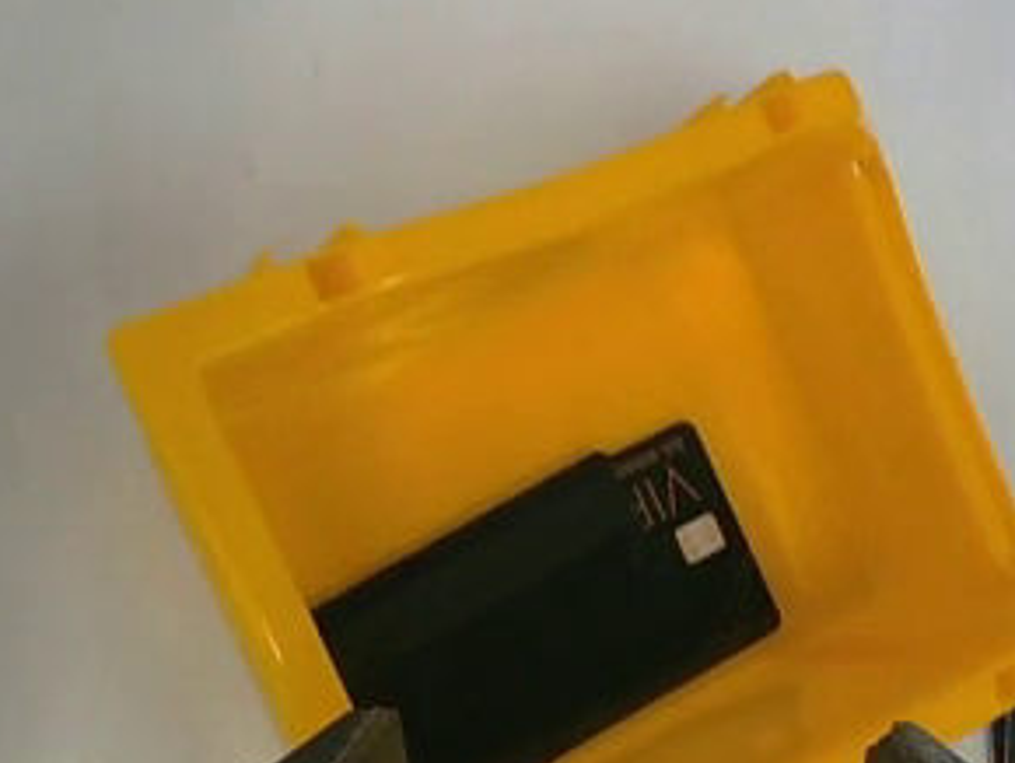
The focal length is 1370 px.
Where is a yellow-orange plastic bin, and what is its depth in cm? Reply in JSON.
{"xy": [344, 404], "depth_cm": 29.3}
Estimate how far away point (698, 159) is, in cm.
24.3
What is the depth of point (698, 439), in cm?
32.2
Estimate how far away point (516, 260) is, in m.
0.23
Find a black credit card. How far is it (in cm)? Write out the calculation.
Pixel: (610, 582)
Endpoints: (487, 511), (608, 727)
Size in the image = sqrt((608 - 487)^2 + (727 - 511)^2) = 248 px
Actual size ≈ 5.5 cm
Depth = focal length * actual size / size in the image = 1370 * 5.5 / 248 = 30.4 cm
